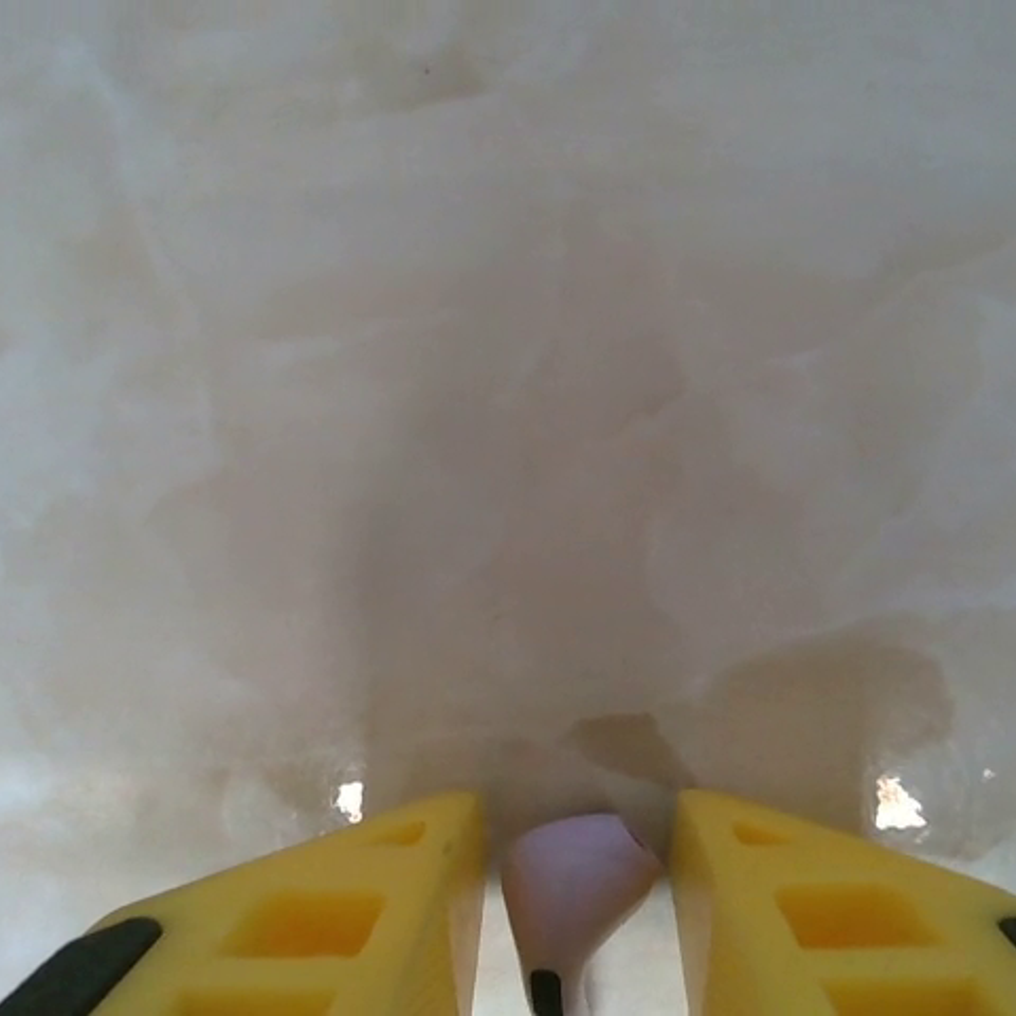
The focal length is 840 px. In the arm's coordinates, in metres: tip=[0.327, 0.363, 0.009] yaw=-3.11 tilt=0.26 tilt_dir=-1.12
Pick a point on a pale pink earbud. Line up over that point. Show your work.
Pale pink earbud: pixel (578, 873)
Going straight down, the gripper lands at: (581, 831)
Error right in the image ≈ 0.000 m
Error up in the image ≈ 0.000 m
Image right, in the arm's axes = (cos(yaw), sin(yaw)) = (cos(-3.11), sin(-3.11)) = (-1.000, -0.032)
Image up, in the arm's axes = (-sin(yaw), cos(yaw)) = (0.032, -1.000)
Move = error right × image right + error up × image up = 0.000 × (-1.000, -0.032) + 0.000 × (0.032, -1.000) = (0.000, 0.000) m
Target = tip + move = (0.327, 0.363) + (0.000, 0.000) = (0.327, 0.363) m
Length of the move = √(0.000² + 0.000²) = 0.000 m
Already lined up (within 0.02 m)? 0.000 < 0.02, so yes
